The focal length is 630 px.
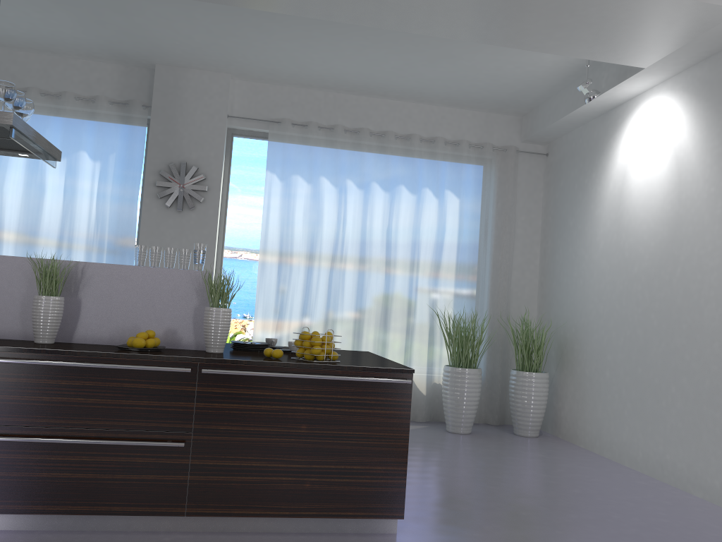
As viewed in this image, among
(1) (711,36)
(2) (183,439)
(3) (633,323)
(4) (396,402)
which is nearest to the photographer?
(2) (183,439)

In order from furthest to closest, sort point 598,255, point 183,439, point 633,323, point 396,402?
point 598,255, point 633,323, point 396,402, point 183,439

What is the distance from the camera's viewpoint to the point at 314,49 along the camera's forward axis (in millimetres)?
5726

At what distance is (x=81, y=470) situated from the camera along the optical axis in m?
2.94

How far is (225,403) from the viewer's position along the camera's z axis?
121 inches

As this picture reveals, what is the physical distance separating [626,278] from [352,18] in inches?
125

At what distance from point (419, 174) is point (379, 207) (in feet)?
1.88

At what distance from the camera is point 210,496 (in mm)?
3038

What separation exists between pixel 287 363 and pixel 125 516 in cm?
106

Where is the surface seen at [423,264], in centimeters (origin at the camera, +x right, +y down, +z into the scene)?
(68, -7, 684)

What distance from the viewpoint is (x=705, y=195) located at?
458 cm

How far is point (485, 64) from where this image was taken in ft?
19.1

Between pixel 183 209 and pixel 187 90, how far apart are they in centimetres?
123

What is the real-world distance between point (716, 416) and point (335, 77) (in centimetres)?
454

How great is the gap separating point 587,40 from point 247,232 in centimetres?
382

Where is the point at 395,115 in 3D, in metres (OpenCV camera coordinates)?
(0.38, -1.73, 6.94)

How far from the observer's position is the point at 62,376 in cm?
295

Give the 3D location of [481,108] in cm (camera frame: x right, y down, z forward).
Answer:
(135, -182, 701)

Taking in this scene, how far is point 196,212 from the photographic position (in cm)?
636

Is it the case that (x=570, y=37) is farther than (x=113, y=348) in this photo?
Yes

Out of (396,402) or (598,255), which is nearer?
(396,402)

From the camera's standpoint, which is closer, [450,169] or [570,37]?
[570,37]

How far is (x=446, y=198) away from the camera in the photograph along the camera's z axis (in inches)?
274
